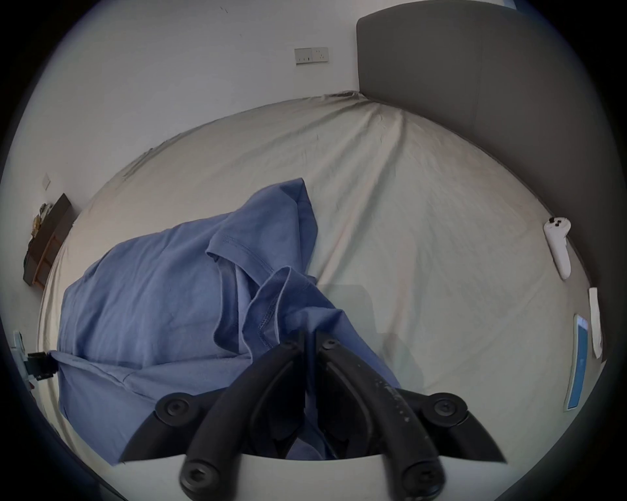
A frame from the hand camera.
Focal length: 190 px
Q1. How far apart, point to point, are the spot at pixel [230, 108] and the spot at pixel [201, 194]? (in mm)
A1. Close to 828mm.

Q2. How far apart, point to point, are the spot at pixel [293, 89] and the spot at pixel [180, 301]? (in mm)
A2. Close to 1059mm.

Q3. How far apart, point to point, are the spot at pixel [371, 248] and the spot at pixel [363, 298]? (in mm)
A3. Close to 50mm.

